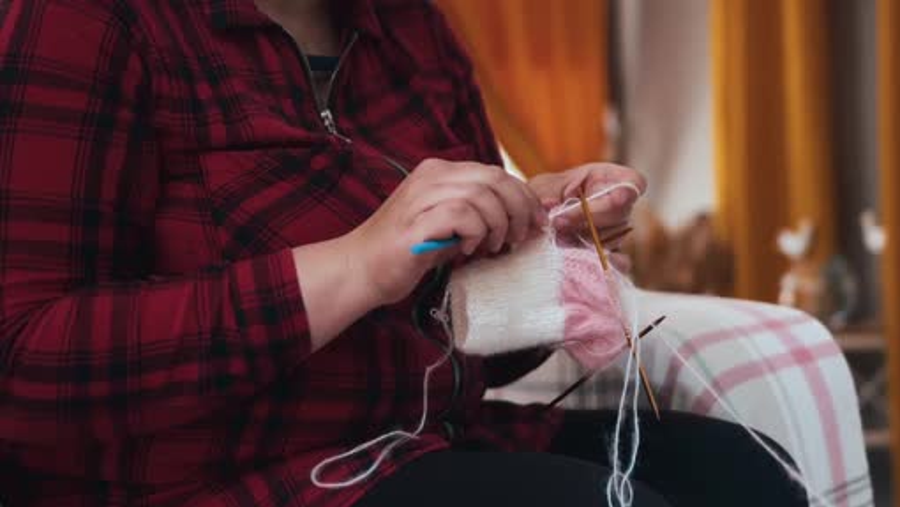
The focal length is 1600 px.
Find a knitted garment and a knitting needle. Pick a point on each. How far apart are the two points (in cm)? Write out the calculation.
Knitted garment: at (539, 304), depth ≈ 118.2 cm
Knitting needle: at (607, 271), depth ≈ 123.4 cm
Offset across the image ≈ 6.0 cm
Depth offset = 123.4 - 118.2 = 5.2 cm
Distance = √(offset across the image² + depth offset²) = √(6.0² + 5.2²) = 7.9 cm
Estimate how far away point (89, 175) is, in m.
1.104
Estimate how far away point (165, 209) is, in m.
1.170
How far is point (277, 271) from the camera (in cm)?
109.7
